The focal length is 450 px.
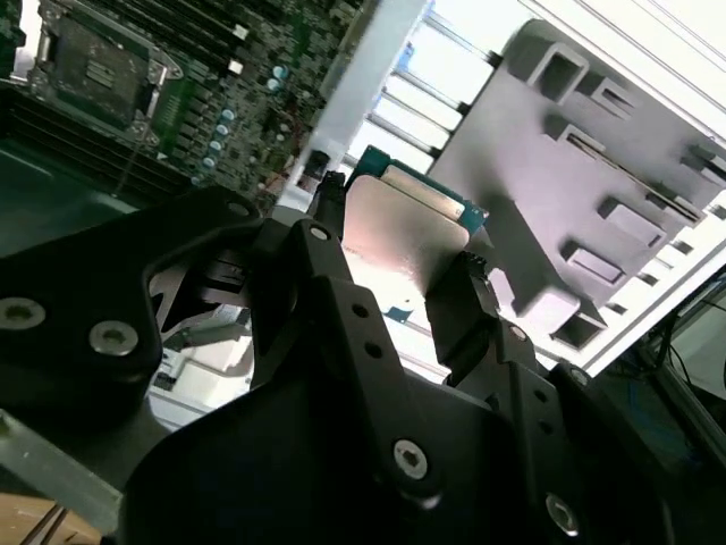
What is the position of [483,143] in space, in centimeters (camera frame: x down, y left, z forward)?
(-9.9, -9.6, 35.2)

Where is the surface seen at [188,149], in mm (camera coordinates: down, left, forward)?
(-93, 132, 344)

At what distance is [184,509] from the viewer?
0.052m

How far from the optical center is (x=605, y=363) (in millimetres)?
478

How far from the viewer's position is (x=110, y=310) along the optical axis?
67mm

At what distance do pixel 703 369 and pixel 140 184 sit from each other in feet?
5.504

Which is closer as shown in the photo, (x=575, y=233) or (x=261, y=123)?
(x=261, y=123)

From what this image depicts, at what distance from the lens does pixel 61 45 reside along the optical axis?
30.7 cm

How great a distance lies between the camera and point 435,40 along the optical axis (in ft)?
1.051

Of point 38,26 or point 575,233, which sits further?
point 575,233

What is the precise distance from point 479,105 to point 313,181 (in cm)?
19.5

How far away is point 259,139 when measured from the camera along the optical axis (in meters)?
0.341

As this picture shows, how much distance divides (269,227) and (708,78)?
0.376 m

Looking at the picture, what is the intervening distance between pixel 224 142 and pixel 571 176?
0.276 m

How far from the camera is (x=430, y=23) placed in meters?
0.315

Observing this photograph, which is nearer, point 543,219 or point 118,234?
point 118,234

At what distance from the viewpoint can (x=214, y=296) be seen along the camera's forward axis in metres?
0.106
